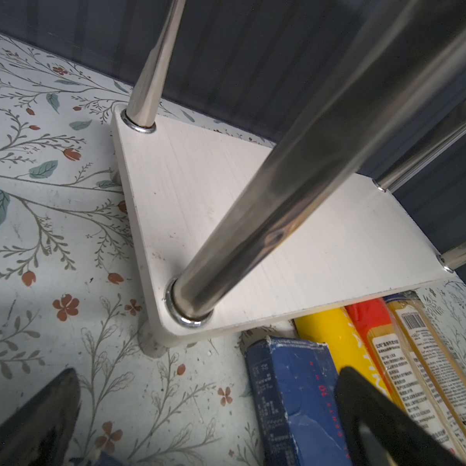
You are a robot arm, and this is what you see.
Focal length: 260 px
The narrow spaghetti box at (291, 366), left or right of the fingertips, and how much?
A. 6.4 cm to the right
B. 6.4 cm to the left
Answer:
A. 6.4 cm to the right
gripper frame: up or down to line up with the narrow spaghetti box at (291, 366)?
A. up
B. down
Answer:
B. down
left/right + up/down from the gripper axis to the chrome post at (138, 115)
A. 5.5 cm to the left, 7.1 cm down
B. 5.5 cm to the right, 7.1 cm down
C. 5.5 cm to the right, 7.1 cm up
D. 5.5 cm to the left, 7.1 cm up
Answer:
D. 5.5 cm to the left, 7.1 cm up
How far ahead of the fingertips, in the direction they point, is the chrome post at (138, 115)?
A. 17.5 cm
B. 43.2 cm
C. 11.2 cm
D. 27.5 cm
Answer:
A. 17.5 cm
